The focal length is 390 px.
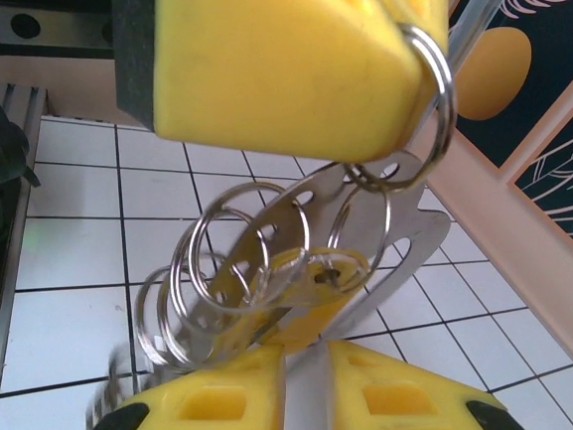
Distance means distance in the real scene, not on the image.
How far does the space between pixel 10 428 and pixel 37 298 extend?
0.380 ft

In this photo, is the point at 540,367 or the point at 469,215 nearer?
the point at 540,367

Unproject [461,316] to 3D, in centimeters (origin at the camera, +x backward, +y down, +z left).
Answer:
(-55.6, 14.6, -25.2)

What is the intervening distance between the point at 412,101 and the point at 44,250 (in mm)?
453

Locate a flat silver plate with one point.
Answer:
[416, 243]

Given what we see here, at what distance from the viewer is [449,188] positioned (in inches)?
32.81

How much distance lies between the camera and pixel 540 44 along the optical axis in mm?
662

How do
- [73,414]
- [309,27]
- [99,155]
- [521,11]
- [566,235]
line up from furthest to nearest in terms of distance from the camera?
[521,11], [566,235], [99,155], [73,414], [309,27]

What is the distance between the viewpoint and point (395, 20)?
5.2 cm

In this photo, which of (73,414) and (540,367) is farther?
(540,367)

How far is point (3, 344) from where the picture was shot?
0.34m

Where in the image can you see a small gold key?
(322,278)

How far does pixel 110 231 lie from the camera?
45.9 cm

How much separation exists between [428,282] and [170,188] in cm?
40.4

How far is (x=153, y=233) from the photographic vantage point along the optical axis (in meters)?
0.48

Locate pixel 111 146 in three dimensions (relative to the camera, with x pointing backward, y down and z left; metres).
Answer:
(-0.573, -0.099, 0.253)

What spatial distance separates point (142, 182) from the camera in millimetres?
539

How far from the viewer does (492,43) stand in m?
0.74
